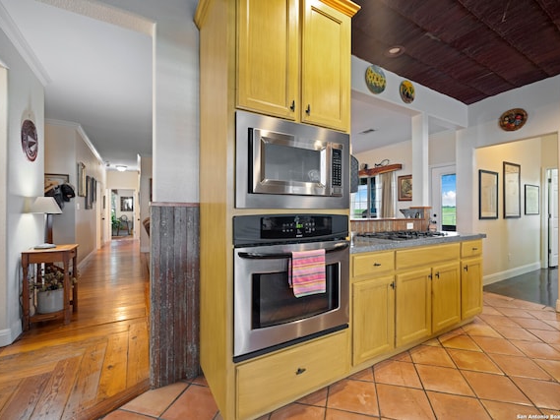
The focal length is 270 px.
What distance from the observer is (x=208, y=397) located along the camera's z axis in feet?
5.36

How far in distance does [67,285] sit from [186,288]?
1815 mm

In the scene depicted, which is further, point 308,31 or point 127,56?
point 127,56

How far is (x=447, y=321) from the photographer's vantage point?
2.31 metres

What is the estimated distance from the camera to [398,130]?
192 inches

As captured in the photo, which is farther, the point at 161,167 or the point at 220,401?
the point at 161,167

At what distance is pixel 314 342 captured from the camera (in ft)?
5.11

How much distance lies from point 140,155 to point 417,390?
7790 mm

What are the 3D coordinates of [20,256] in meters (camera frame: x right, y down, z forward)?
(-2.40, 0.43, 2.59)

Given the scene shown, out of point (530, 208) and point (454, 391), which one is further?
point (530, 208)

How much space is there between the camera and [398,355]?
2087 millimetres

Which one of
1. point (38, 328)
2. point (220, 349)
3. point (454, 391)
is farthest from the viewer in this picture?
point (38, 328)

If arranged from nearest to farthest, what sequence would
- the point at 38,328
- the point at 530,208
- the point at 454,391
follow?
the point at 454,391
the point at 38,328
the point at 530,208

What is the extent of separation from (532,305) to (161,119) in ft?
14.1

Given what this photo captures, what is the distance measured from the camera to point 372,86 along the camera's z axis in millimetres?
2739

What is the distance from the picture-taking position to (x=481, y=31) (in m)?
2.22

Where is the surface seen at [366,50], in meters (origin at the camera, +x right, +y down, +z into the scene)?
(0.81, -1.48, 2.53)

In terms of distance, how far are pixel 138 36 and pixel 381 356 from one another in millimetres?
3289

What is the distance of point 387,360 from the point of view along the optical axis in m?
2.03

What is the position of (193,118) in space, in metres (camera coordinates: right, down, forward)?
(-0.57, -0.61, 1.84)

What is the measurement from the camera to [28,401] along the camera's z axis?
1635mm

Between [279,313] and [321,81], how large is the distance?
1336mm

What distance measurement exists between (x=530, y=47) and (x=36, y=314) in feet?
17.3
